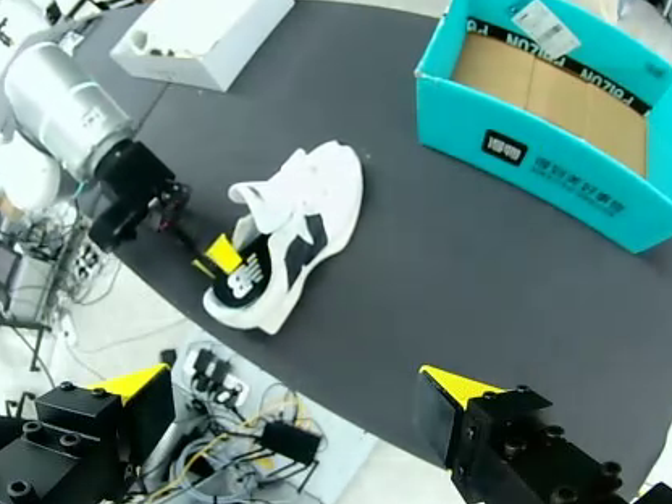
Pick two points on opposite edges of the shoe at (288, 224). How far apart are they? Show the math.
Real span ≈ 24.6 cm
Opposite edges: (263, 332), (306, 151)
Span in the image = √((306 - 263)² + (332 - 151)²) = 186 px
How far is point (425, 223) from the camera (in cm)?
44.8
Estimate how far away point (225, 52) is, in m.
0.57
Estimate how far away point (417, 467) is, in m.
0.98
